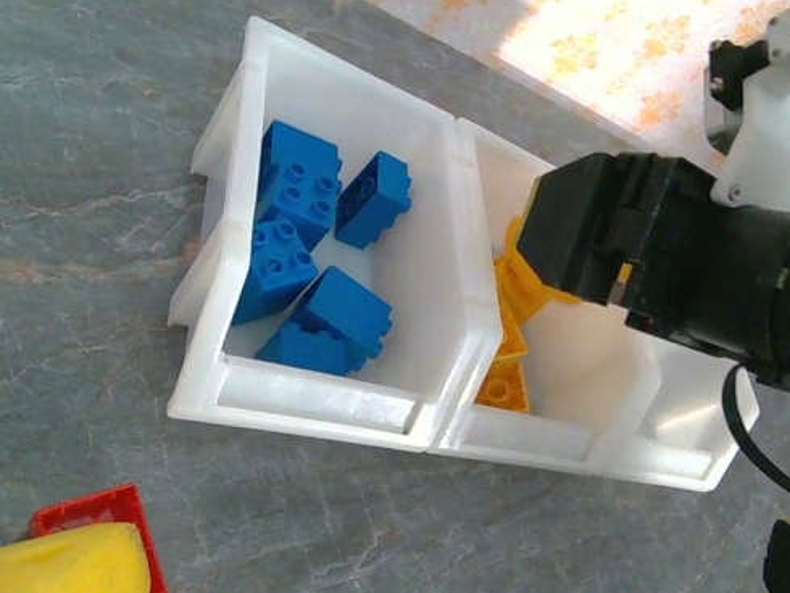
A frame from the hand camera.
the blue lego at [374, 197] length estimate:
5.7 centimeters
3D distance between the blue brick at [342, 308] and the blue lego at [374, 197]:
6.9 centimeters
